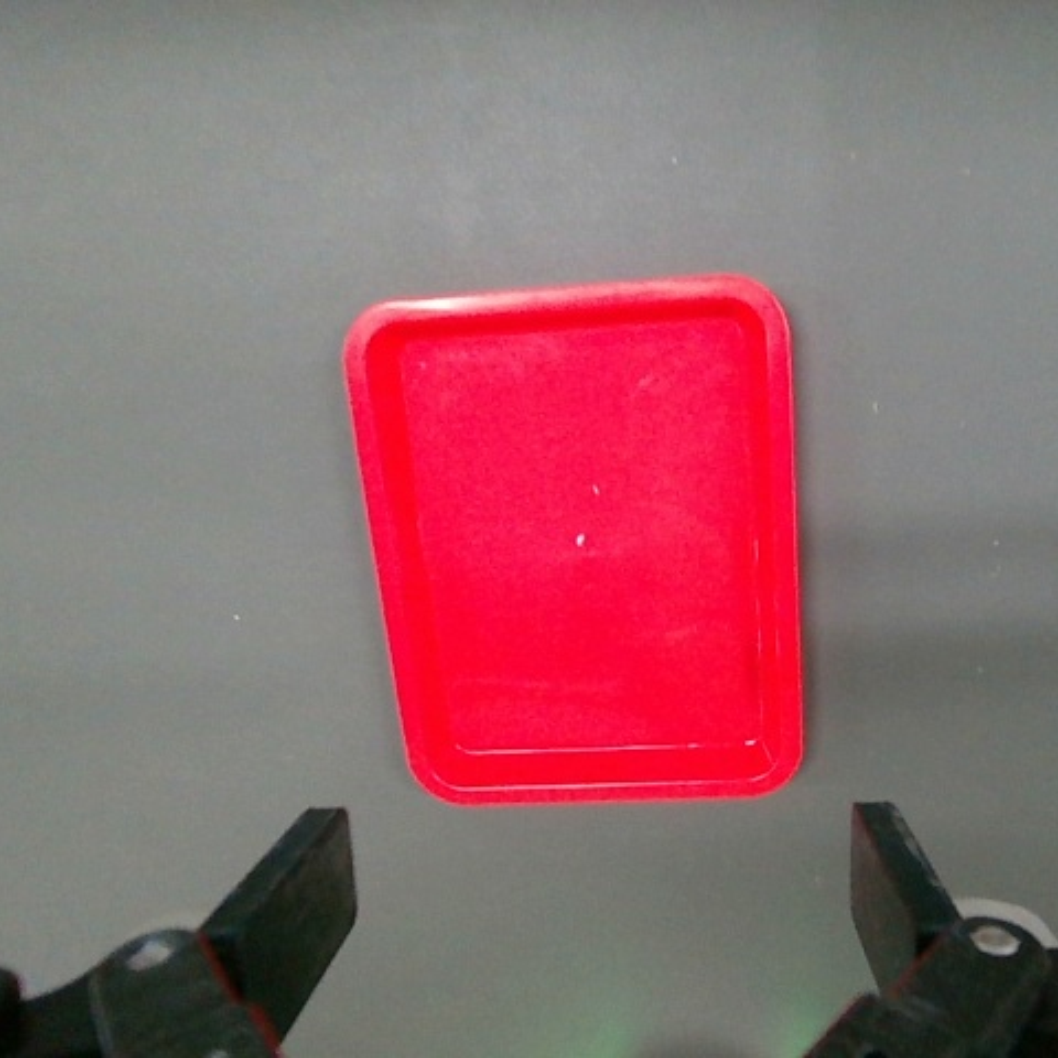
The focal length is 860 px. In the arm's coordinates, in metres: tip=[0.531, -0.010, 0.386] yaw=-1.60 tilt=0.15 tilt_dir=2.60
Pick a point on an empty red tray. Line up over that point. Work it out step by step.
Empty red tray: pixel (576, 538)
Where the gripper would land: (689, 500)
Gap right in the picture ≈ -0.073 m
Gap up in the picture ≈ -0.025 m
Picture right, in the arm's axes = (cos(yaw), sin(yaw)) = (cos(-1.60), sin(-1.60)) = (-0.029, -1.000)
Picture up, in the arm's axes = (-sin(yaw), cos(yaw)) = (1.000, -0.029)
Move = gap right × picture right + gap up × picture up = -0.073 × (-0.029, -1.000) + (-0.025) × (1.000, -0.029) = (-0.023, 0.074) m
Target = tip + move = (0.531, -0.010) + (-0.023, 0.074) = (0.508, 0.064) m
Length of the move = √((-0.023)² + 0.074²) = 0.077 m
Lined up already (within 0.02 m)? 0.077 ≥ 0.02, so no
